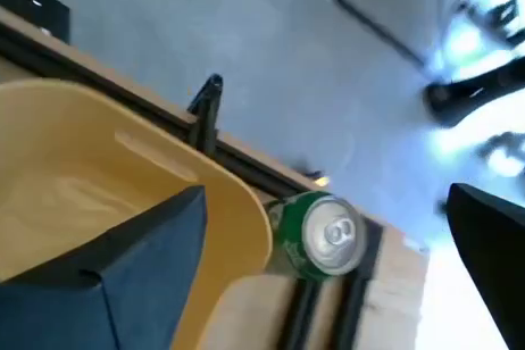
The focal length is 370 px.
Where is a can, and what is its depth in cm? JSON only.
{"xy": [317, 224], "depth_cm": 26.3}
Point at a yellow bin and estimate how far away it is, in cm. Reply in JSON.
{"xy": [55, 164], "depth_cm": 27.2}
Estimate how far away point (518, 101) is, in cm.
234.6
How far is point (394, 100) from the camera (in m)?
1.798
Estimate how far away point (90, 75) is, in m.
0.309
